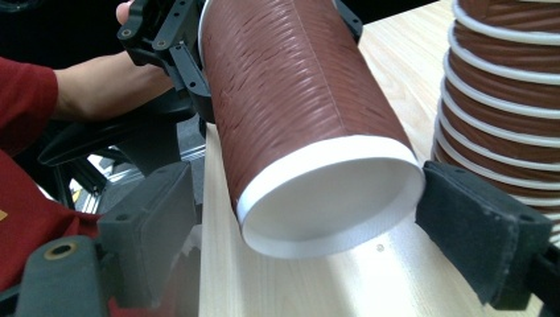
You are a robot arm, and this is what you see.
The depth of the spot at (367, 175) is 8.3cm.
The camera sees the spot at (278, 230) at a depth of 9.7cm.
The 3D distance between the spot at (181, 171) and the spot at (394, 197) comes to 7.1cm.
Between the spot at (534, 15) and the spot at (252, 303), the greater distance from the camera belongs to the spot at (252, 303).
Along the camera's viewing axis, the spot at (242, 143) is 9.3cm out.
